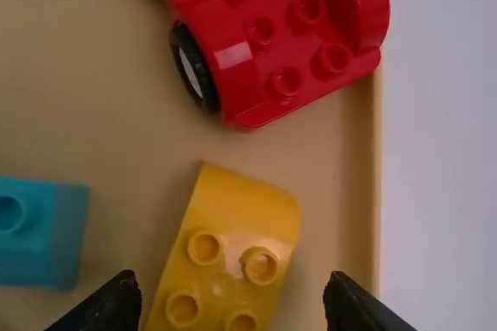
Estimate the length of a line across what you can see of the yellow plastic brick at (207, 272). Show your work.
Physical size ≈ 3.2 cm
Edge pixels: (168, 259), (277, 298)
Apparent size = √((277 − 168)² + (298 − 259)²) = 116 px
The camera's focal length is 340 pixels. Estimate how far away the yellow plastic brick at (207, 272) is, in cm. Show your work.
Depth = focal length × physical size / apparent size = 340 × 3.2 / 116 = 9.4 cm
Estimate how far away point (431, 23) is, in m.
0.129
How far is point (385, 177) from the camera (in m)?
0.122
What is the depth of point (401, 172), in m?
0.123
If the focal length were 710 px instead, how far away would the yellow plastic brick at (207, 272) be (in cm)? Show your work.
Depth = focal length × physical size / apparent size = 710 × 3.2 / 116 = 19.6 cm
